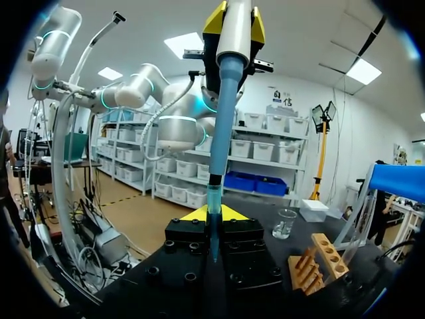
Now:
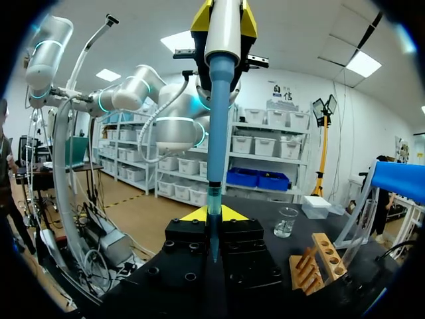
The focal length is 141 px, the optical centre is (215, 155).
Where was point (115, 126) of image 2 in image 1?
[114, 125]
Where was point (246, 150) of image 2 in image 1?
[245, 154]
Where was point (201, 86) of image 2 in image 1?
[206, 87]
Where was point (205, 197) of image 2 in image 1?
[202, 199]
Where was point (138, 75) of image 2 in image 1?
[142, 73]
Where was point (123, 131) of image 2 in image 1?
[122, 131]
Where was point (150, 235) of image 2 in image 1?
[146, 236]
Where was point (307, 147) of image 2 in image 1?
[305, 152]
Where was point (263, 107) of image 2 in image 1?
[263, 112]
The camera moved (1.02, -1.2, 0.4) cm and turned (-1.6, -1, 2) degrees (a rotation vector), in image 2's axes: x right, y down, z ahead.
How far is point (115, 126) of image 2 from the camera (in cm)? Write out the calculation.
Match in image 1: (114, 125)
Lens distortion: too large to triangulate
Depth by eye ≈ 299.2 cm
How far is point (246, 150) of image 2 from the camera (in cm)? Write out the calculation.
Match in image 1: (245, 154)
Lens distortion: small
With the camera's turn undone = (245, 154) rotated by (1.6, 1, -2) degrees = (247, 149)
Disparity in x = 247 − 246 = 1 px, too small to triangulate
Depth by eye ≈ 188.8 cm
